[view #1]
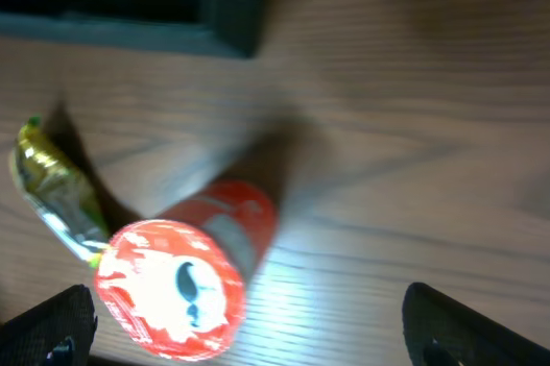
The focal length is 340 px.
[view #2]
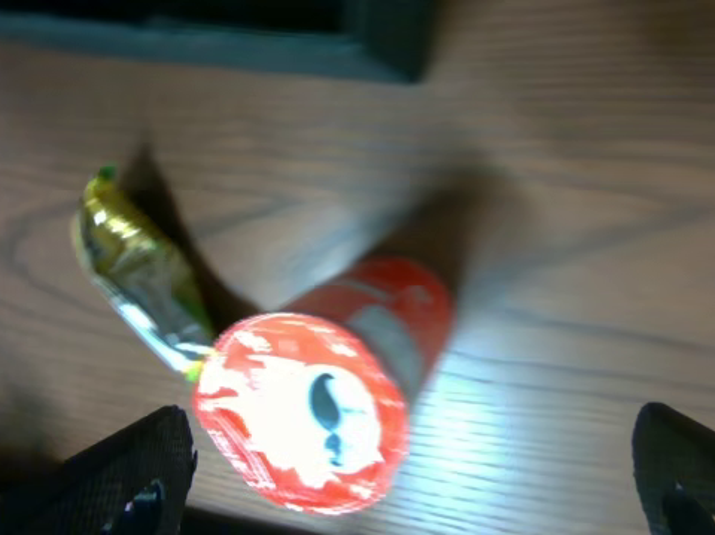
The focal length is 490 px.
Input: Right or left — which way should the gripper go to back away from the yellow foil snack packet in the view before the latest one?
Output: right
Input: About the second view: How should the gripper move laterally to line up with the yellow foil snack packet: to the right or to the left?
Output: left
